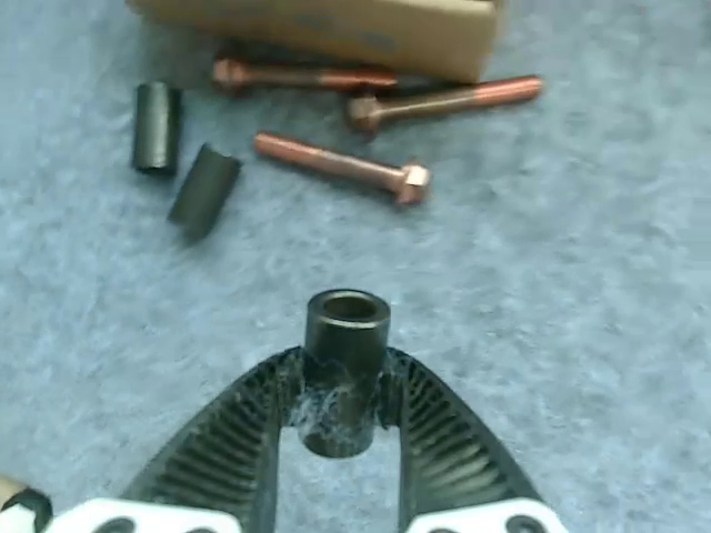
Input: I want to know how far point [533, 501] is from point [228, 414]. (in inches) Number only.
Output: 2.2
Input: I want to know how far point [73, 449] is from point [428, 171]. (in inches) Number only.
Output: 7.5
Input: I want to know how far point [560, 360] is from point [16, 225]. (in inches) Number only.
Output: 9.5
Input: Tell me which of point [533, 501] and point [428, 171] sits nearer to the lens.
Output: point [533, 501]
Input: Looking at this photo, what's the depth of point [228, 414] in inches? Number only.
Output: 3.8
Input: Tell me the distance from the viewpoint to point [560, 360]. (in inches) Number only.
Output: 7.6
